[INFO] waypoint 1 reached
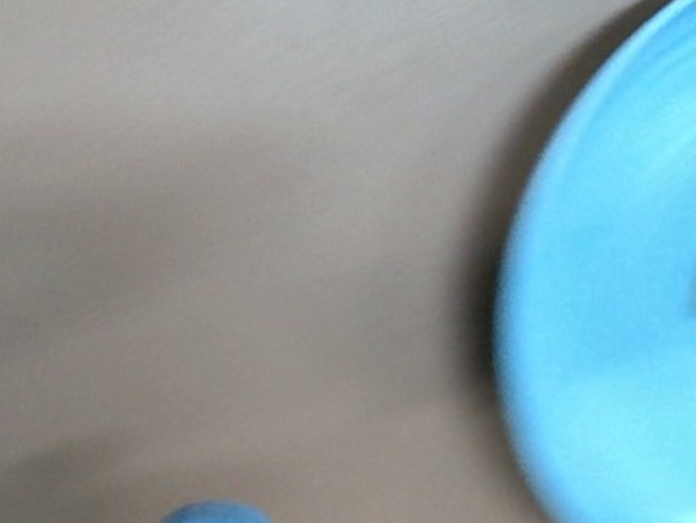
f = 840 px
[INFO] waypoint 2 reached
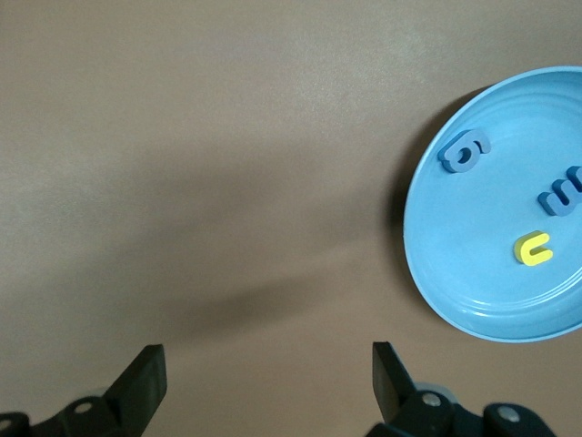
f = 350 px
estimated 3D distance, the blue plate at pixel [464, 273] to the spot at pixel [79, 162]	0.293 m
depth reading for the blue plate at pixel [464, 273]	0.272 m
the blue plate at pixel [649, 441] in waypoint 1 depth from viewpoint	0.265 m
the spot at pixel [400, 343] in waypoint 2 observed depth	0.288 m
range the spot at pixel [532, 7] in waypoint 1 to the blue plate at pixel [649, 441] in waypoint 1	0.134 m
